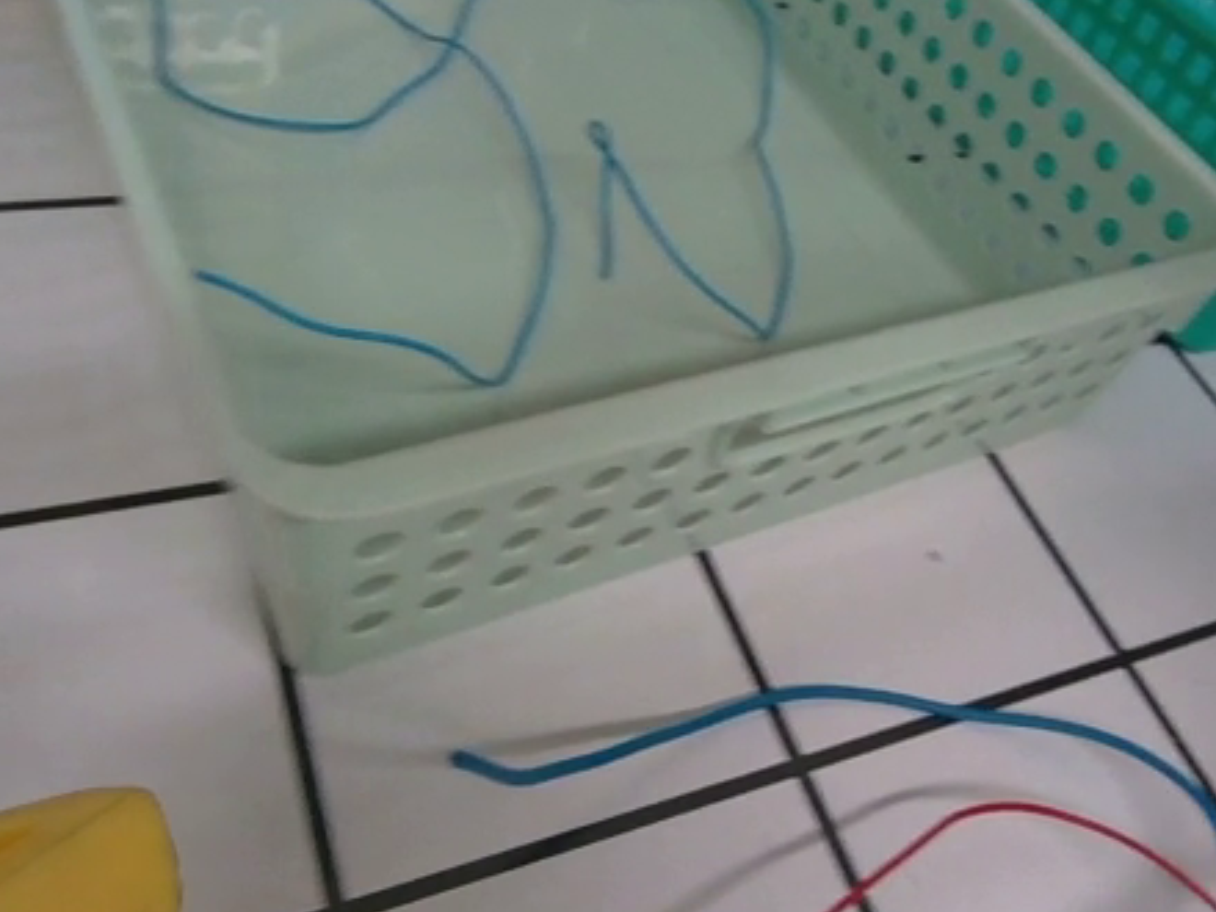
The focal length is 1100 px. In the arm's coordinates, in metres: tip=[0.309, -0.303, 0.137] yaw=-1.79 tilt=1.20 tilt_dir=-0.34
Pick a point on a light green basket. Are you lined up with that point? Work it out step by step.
Light green basket: pixel (1007, 225)
Spot straight below the gripper: below the image
Gap right in the image ≈ 0.123 m
Gap up in the image ≈ 0.242 m
Image right, in the arm's axes = (cos(yaw), sin(yaw)) = (cos(-1.79), sin(-1.79)) = (-0.217, -0.976)
Image up, in the arm's axes = (-sin(yaw), cos(yaw)) = (0.976, -0.217)
Move = gap right × image right + gap up × image up = 0.123 × (-0.217, -0.976) + 0.242 × (0.976, -0.217) = (0.210, -0.173) m
New position = tip + move = (0.309, -0.303) + (0.210, -0.173) = (0.519, -0.476) m
Length of the move = √(0.210² + (-0.173)²) = 0.272 m
Lined up (within 0.02 m)? 0.272 ≥ 0.02, so no
